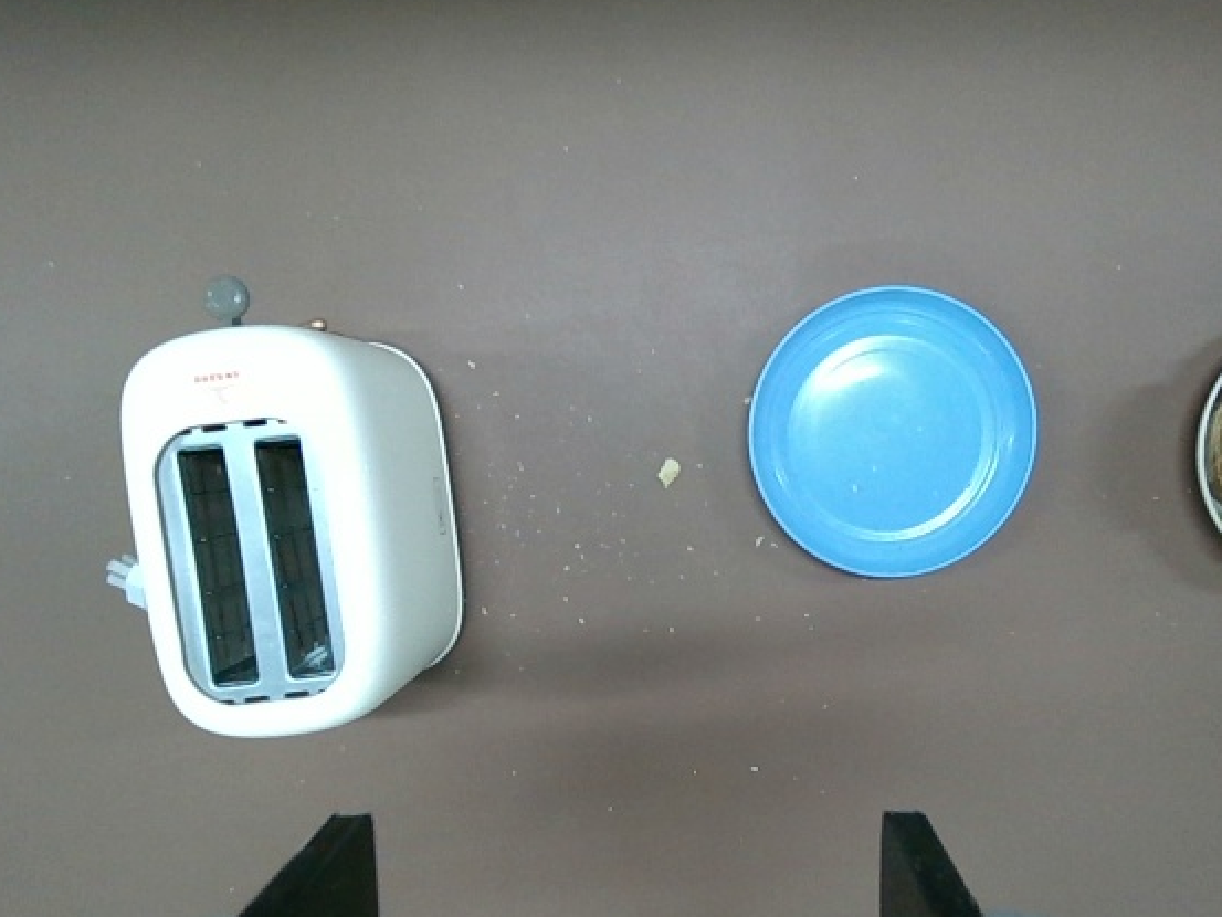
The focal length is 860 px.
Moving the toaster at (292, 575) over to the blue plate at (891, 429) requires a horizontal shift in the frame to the right.
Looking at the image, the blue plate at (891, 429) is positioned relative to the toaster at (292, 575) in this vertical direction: up.
